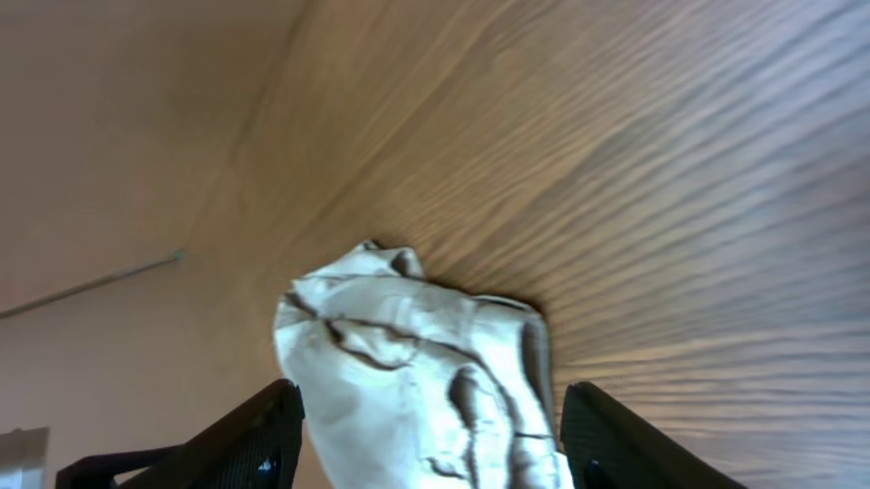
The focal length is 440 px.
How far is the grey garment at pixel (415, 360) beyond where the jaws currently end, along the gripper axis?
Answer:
179 mm
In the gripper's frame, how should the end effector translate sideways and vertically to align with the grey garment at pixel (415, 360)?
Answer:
Left: 12 mm; down: 135 mm
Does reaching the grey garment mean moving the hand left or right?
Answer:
Left
